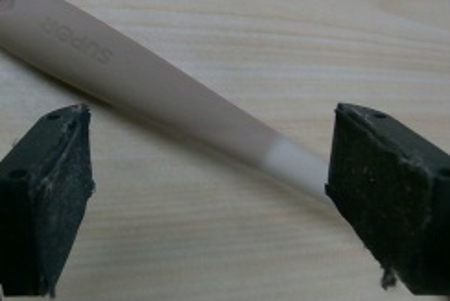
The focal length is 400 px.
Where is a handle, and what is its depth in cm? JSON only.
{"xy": [111, 65], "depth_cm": 13.3}
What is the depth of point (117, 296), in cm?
13.7
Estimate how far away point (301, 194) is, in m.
0.166
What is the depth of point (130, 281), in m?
0.139
